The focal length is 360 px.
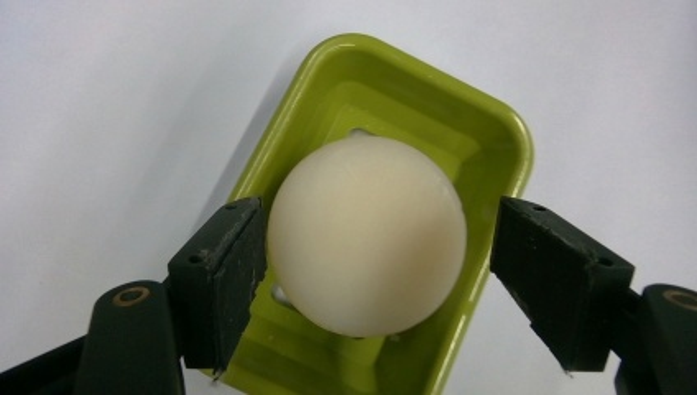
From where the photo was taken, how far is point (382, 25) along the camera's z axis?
17.1 cm

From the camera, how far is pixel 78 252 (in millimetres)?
145

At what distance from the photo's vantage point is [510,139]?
0.428 feet

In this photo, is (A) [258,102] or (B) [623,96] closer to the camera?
(A) [258,102]

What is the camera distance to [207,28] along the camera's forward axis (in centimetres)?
16.1

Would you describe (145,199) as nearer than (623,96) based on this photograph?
Yes

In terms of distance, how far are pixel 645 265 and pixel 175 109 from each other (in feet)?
0.759

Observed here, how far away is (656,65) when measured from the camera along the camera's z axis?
185mm

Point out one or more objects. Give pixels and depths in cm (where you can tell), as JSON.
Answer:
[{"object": "green tray", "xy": [502, 137], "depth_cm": 13.3}, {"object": "cream-coloured ball", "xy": [367, 237]}]

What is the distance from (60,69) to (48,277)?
0.088m

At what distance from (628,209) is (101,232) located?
24.2 cm

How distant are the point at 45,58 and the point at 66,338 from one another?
118 millimetres

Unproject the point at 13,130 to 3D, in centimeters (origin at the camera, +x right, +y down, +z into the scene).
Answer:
(-14.0, -2.8, 14.8)

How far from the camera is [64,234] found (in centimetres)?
14.5

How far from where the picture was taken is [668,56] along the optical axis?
186 millimetres

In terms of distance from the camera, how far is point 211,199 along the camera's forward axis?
0.501 ft

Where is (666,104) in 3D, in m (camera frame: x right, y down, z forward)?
(0.164, -0.048, 0.183)

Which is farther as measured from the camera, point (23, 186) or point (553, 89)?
point (553, 89)
